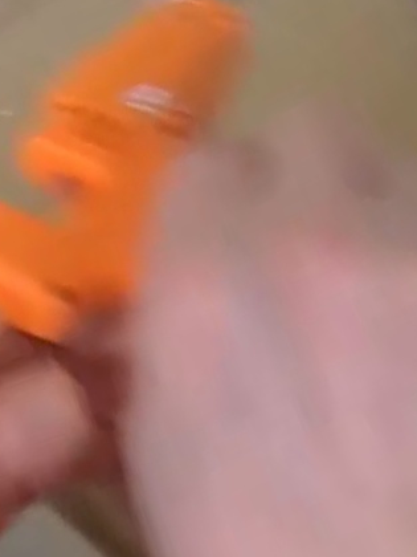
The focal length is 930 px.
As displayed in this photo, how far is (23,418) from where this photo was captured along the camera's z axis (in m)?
0.21

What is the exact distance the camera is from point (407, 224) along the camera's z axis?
0.597 ft

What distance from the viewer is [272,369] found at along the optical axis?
173 mm

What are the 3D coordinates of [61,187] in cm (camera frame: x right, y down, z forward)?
(-3.7, -2.3, 23.1)

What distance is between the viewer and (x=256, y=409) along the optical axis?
0.17 metres

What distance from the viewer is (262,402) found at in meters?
0.17

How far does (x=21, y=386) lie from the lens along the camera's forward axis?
8.10 inches

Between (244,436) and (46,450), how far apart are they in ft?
0.17

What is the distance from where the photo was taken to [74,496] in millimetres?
284

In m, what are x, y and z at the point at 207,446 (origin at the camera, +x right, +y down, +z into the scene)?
(0.000, 0.030, 0.174)

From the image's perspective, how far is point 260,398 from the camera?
173mm

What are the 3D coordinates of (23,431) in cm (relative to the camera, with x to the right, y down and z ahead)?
(-4.0, 3.2, 20.6)

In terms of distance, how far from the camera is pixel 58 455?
20.6 cm
